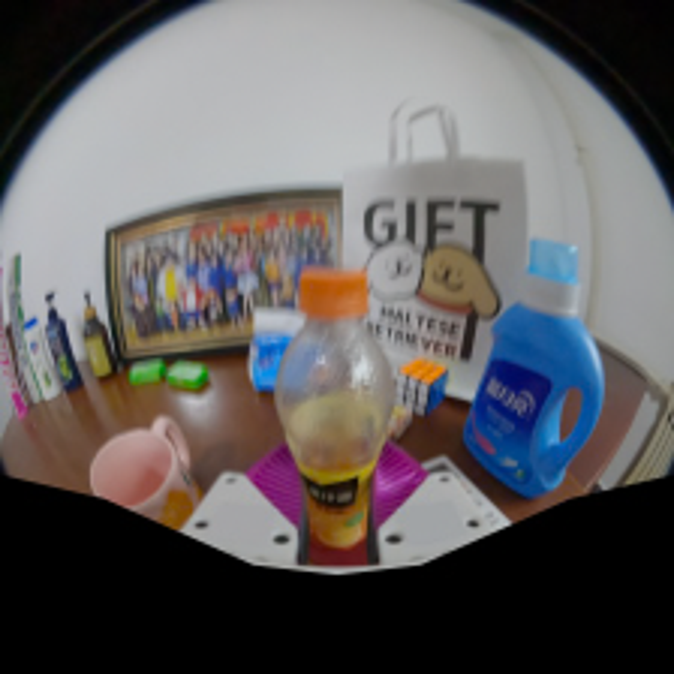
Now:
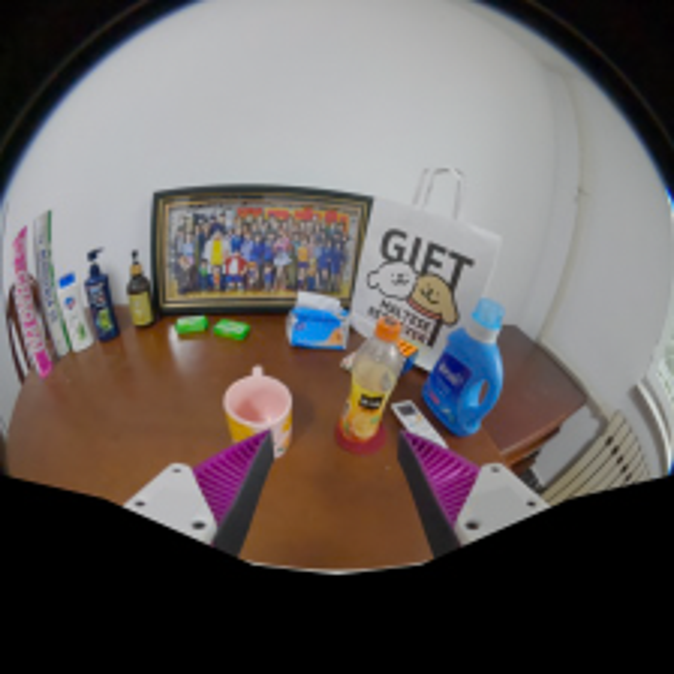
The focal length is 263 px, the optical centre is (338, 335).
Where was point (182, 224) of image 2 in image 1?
[134, 259]
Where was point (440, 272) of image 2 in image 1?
[455, 237]
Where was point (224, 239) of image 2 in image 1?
[177, 269]
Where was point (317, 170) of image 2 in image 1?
[278, 171]
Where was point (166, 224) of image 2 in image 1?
[120, 261]
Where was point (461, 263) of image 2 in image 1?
[482, 212]
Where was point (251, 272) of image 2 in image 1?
[212, 304]
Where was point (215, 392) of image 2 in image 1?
hidden
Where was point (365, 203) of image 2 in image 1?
[340, 191]
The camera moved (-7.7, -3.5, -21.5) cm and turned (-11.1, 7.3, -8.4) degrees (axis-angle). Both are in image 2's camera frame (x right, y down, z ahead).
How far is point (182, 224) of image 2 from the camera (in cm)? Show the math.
Same point in image 1: (134, 259)
Lens distortion: too large to triangulate
Estimated depth: about 55.7 cm
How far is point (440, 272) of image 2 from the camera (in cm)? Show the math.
Same point in image 1: (455, 237)
Lens distortion: too large to triangulate
Estimated depth: about 50.8 cm
